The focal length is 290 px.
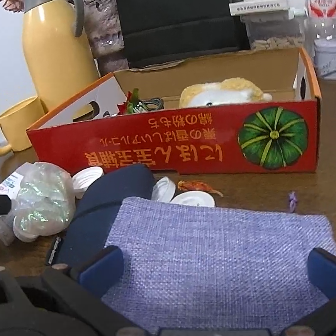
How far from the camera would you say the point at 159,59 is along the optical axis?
1.907 feet

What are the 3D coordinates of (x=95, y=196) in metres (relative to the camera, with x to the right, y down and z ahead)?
(-0.059, 0.023, 0.228)

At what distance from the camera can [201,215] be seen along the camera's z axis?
0.185m

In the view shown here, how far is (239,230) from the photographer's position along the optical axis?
171 mm

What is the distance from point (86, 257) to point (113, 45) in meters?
0.555

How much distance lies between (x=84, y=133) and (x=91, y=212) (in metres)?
0.114

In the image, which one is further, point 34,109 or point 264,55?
point 34,109

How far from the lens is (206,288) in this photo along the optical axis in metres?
0.135

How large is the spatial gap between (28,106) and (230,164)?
0.412 meters

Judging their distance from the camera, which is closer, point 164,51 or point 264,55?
point 264,55

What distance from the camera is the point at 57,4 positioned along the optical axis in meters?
0.472

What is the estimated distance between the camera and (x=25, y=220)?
8.95 inches

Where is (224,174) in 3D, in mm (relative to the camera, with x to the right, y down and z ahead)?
(52, 6, 264)

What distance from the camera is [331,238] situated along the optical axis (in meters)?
0.157

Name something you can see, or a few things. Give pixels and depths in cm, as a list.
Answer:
- purple pouch (218, 250): 15.8 cm
- red cardboard box (179, 142): 25.9 cm
- navy case (101, 211): 20.1 cm
- plush toy (222, 91): 27.5 cm

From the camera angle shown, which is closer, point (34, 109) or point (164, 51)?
point (34, 109)

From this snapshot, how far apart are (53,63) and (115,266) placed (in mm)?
494

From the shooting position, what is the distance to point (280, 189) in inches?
8.91
